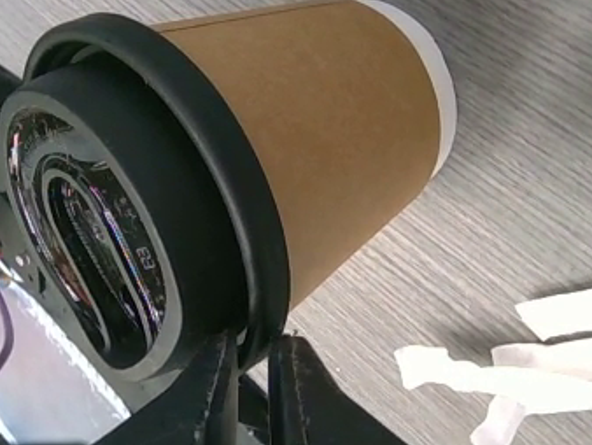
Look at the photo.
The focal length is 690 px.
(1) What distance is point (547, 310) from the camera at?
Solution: about 0.197 m
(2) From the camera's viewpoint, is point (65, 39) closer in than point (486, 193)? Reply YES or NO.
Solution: YES
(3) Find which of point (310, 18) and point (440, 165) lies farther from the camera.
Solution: point (440, 165)
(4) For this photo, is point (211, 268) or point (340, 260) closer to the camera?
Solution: point (211, 268)
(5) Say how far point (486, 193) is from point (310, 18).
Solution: about 0.071 m
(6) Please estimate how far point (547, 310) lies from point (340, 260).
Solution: about 0.073 m
